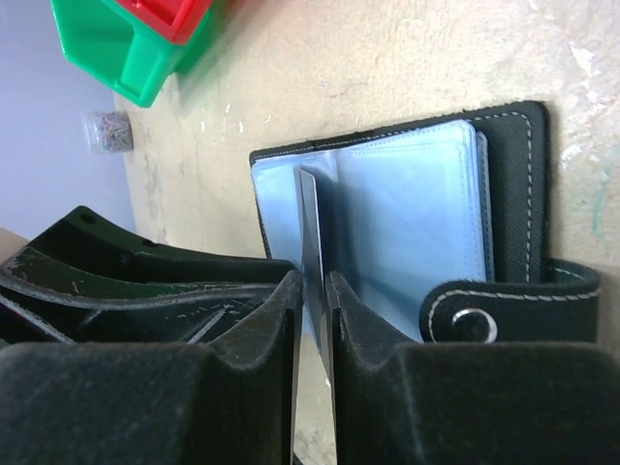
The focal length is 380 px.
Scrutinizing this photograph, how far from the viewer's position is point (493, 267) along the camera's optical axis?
0.354 feet

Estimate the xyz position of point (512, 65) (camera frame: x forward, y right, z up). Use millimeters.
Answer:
(99, 52, 45)

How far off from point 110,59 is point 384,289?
0.295 m

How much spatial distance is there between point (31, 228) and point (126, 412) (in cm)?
73.6

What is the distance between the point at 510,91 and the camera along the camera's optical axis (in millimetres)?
101

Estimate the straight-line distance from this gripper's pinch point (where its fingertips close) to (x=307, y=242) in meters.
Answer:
0.024

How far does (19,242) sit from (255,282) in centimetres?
11.0

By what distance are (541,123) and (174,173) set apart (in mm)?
366

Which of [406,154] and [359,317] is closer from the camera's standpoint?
[359,317]

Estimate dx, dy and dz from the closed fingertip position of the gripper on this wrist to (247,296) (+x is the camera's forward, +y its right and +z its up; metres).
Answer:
(0.021, -0.030, -0.011)

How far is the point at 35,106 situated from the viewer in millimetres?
568

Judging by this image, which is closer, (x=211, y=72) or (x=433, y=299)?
(x=433, y=299)

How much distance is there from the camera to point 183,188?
37.8 cm

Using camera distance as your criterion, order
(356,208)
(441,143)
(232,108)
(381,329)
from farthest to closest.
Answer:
(232,108), (356,208), (441,143), (381,329)

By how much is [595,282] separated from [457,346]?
7.0cm

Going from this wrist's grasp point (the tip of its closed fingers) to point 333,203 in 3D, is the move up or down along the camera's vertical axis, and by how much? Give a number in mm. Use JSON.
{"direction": "up", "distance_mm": 30}

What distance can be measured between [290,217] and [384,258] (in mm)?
66

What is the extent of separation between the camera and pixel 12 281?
0.142 m

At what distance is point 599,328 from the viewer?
0.095 m

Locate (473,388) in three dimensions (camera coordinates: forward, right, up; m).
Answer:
(0.032, 0.013, -0.013)

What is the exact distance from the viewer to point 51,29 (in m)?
0.553

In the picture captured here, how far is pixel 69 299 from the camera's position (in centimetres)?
14.7

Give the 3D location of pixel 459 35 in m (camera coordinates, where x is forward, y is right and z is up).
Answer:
(0.110, 0.042, 0.059)

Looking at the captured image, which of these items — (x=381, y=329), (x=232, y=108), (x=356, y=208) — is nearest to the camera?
(x=381, y=329)

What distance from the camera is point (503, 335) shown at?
8.5 cm

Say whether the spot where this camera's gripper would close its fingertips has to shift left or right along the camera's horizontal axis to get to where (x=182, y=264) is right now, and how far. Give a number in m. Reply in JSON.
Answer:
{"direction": "left", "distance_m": 0.067}

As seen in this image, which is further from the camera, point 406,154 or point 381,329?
point 406,154
